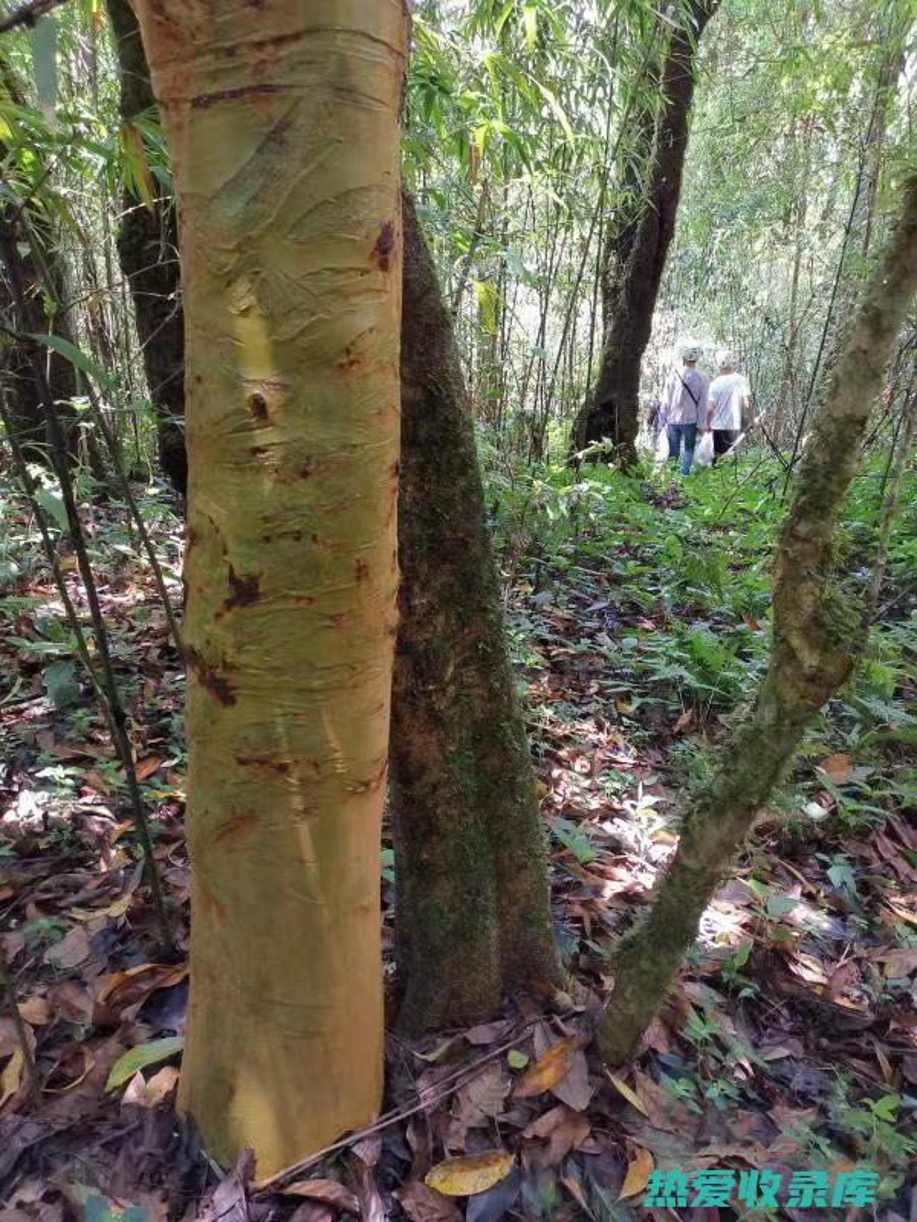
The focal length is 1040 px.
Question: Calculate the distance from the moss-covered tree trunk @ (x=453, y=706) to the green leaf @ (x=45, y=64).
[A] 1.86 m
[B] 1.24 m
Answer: B

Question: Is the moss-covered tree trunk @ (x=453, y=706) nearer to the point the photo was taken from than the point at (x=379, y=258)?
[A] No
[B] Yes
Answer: A

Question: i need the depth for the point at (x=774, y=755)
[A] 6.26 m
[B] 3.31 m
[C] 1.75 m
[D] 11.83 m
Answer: C

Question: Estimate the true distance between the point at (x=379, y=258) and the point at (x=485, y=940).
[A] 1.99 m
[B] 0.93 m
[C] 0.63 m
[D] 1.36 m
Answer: D

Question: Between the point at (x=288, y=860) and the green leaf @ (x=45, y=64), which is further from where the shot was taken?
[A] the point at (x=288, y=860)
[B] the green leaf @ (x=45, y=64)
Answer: A

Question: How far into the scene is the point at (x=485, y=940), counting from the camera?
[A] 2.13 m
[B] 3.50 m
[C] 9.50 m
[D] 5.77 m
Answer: A

